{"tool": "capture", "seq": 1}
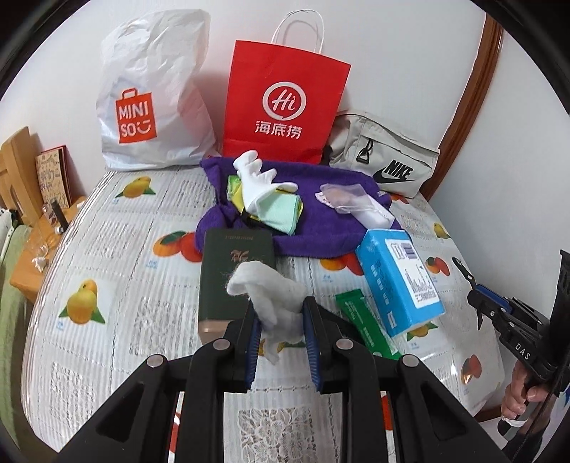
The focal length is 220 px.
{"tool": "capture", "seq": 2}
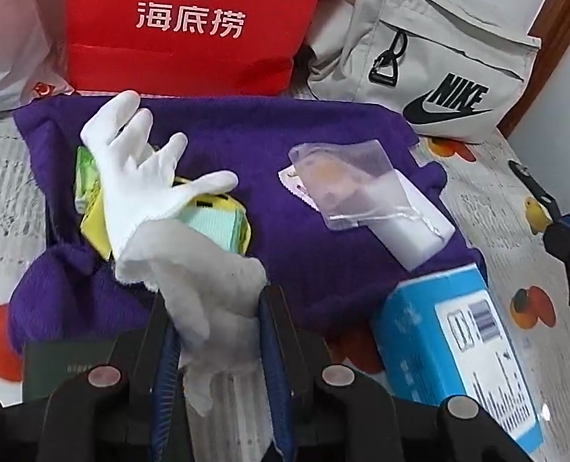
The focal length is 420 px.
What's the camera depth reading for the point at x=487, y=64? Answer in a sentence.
Along the camera's viewing axis, the point at x=487, y=64 is 17.4 inches out.
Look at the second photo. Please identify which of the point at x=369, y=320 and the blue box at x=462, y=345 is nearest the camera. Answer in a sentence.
When the point at x=369, y=320 and the blue box at x=462, y=345 are compared by distance to the camera, the closer is the blue box at x=462, y=345.
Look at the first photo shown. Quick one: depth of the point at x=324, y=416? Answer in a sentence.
The camera's distance to the point at x=324, y=416 comes out to 7.2 inches.
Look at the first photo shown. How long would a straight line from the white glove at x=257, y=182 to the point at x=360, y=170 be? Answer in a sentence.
The direct distance between the white glove at x=257, y=182 and the point at x=360, y=170 works out to 11.8 inches.
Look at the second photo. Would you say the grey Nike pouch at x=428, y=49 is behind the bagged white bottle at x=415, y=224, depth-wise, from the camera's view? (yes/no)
yes
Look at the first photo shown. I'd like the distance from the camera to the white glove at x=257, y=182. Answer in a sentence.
The white glove at x=257, y=182 is at a depth of 12.1 inches.
